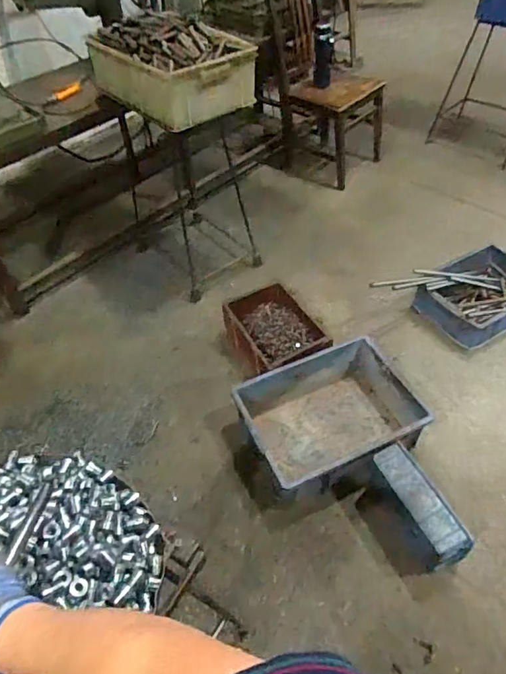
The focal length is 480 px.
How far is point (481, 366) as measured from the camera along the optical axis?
171.5cm

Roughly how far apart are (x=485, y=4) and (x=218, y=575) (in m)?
2.70

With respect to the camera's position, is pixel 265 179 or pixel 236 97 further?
pixel 265 179

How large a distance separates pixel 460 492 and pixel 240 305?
95.0 cm

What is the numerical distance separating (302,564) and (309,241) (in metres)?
1.40

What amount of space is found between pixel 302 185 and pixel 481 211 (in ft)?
2.88

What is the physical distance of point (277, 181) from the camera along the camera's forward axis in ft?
8.21

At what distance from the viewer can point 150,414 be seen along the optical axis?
162.8 cm

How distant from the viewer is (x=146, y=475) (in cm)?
152.5

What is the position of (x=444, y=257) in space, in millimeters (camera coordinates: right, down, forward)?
(817, -341, 2030)

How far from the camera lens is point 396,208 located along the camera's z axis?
2.24 m

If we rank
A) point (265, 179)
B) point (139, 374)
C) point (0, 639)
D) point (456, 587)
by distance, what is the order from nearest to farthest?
1. point (0, 639)
2. point (456, 587)
3. point (139, 374)
4. point (265, 179)

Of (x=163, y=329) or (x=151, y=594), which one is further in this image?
(x=163, y=329)

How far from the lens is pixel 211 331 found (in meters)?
1.83

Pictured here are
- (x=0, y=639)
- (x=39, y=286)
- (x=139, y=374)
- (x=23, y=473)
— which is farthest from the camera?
(x=39, y=286)

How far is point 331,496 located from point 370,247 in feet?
3.82

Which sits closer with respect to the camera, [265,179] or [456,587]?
[456,587]

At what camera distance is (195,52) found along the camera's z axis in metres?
1.43

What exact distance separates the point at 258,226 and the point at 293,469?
123.9 centimetres

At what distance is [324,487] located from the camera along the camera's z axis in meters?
1.39

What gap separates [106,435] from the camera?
1.60 m

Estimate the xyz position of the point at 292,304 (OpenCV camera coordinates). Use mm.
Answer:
(145, -119, 1754)

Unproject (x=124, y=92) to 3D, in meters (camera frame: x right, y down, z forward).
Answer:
(-0.413, -0.787, 1.539)
